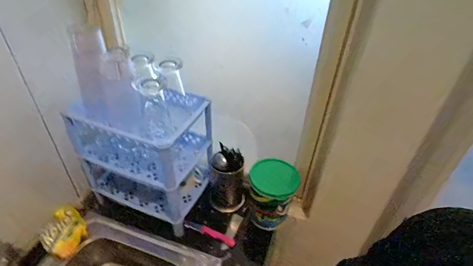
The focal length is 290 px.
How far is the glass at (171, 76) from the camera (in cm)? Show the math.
Edge pixels: (174, 57), (178, 92)
Actual span ≈ 8.7 cm
Apparent span = √((178 - 174)² + (92 - 57)²) = 35 px
Depth = focal length × actual span / apparent span = 290 × 8.7 / 35 = 72.1 cm
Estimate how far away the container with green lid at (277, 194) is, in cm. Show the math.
Edge pixels: (272, 158), (272, 230)
Actual span ≈ 20.2 cm
Apparent span = 230 - 158 = 72 px
Depth = focal length × actual span / apparent span = 290 × 20.2 / 72 = 81.4 cm
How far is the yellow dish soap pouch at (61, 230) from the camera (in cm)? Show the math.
Edge pixels: (79, 211), (48, 252)
Actual span ≈ 14.0 cm
Apparent span = √((79 - 48)² + (252 - 211)²) = 51 px
Depth = focal length × actual span / apparent span = 290 × 14.0 / 51 = 79.6 cm
